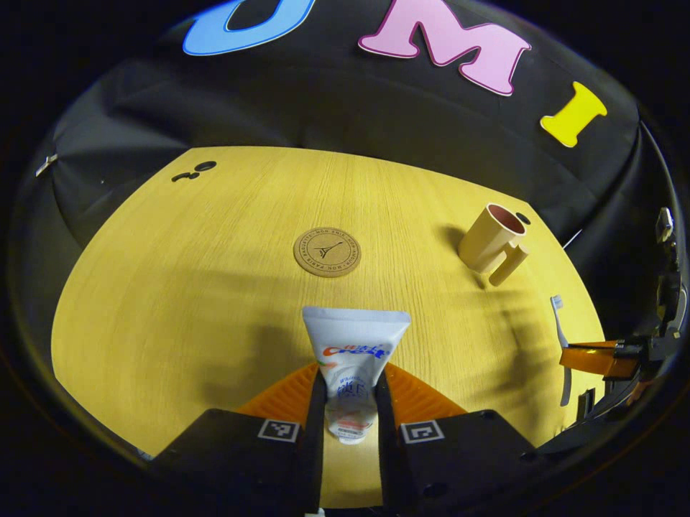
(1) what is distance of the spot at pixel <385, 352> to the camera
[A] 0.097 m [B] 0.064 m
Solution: [A] 0.097 m
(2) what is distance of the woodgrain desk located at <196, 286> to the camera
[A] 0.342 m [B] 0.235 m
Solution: [B] 0.235 m
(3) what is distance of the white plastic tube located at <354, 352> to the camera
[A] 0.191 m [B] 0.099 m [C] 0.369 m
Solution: [B] 0.099 m
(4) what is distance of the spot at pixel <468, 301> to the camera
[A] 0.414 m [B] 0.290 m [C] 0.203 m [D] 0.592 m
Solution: [B] 0.290 m
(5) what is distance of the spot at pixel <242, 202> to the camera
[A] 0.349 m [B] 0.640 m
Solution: [A] 0.349 m
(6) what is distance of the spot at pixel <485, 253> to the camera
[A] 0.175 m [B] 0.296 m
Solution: [B] 0.296 m
